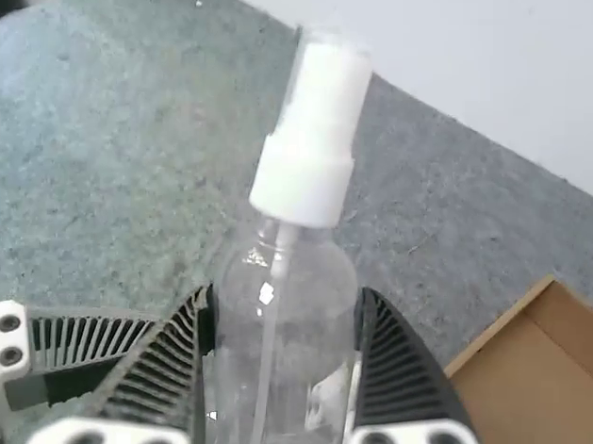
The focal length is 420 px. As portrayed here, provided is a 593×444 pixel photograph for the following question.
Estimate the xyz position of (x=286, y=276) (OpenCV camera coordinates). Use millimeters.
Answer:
(-3, 15, 115)

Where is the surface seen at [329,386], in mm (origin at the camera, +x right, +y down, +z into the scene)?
(10, 50, 130)

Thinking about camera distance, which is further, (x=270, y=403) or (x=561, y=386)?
(x=561, y=386)

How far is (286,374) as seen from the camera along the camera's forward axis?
0.126 meters

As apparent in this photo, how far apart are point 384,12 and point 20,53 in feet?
1.526

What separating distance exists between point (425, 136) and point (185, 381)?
498 millimetres

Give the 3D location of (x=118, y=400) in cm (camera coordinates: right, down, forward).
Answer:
(-3.5, 3.5, 8.4)

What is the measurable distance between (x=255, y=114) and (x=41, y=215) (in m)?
0.243

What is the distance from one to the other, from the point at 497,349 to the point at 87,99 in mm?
499

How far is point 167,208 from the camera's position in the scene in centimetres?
40.6

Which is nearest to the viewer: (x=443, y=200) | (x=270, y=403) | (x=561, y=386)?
(x=270, y=403)

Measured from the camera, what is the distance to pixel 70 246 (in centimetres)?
37.6

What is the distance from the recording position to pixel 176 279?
1.185ft

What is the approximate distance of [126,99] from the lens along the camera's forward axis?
499 millimetres

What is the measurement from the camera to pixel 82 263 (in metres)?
0.368

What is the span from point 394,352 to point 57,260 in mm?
350

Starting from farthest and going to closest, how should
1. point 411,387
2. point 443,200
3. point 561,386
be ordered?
point 443,200
point 561,386
point 411,387

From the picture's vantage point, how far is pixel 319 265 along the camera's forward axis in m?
0.115

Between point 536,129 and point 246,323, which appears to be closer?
point 246,323

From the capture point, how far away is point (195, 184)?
425mm

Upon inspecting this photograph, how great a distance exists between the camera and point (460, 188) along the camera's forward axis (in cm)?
48.3

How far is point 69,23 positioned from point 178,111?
0.243 m
